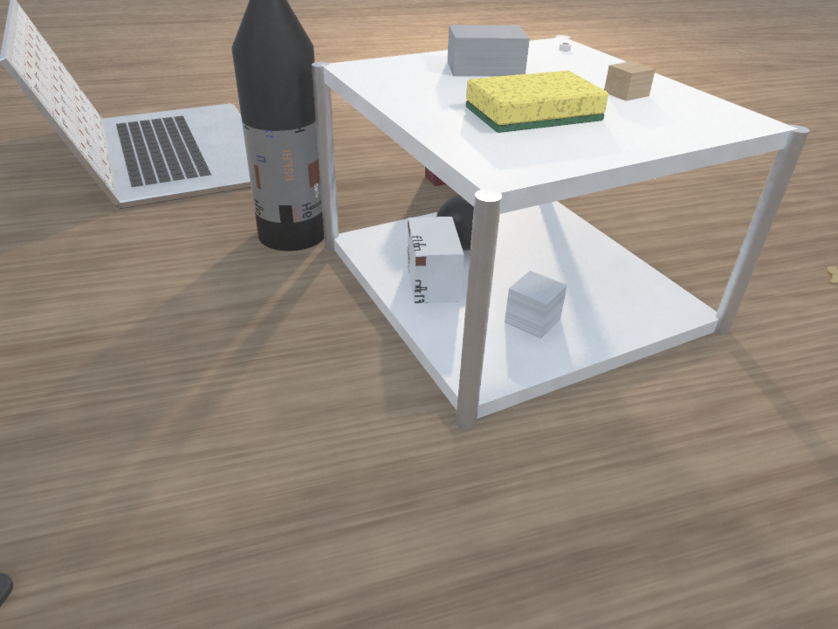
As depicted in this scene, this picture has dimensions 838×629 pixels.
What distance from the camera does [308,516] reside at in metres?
0.496

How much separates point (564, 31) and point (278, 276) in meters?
1.362

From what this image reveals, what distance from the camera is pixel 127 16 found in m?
1.772

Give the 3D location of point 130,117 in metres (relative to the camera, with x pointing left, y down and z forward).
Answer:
(0.505, -0.345, 1.127)

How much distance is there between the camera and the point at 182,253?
0.795 metres

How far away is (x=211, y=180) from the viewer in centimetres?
93.5

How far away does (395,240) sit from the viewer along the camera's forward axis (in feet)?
2.628

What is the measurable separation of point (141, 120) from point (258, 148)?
1.680 feet

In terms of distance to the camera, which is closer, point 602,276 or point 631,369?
point 631,369

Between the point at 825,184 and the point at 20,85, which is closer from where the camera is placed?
the point at 20,85

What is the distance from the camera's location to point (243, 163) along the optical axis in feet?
3.229

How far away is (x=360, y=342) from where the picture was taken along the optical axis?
0.667m

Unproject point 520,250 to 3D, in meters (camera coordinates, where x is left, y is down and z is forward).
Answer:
(-0.125, -0.079, 0.790)

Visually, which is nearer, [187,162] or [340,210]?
[340,210]

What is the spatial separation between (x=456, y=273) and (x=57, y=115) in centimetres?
55.2

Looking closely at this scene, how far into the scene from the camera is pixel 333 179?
29.74 inches

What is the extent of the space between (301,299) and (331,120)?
0.662 ft
